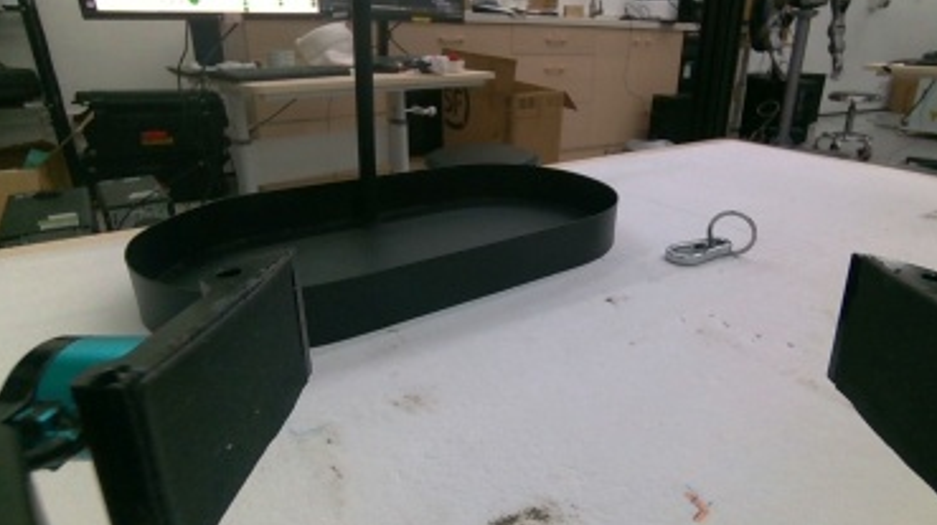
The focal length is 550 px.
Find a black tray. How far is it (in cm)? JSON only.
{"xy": [410, 242], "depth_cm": 37.0}
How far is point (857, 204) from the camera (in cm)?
48.0
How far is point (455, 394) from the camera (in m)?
0.219
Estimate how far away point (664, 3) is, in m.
3.484
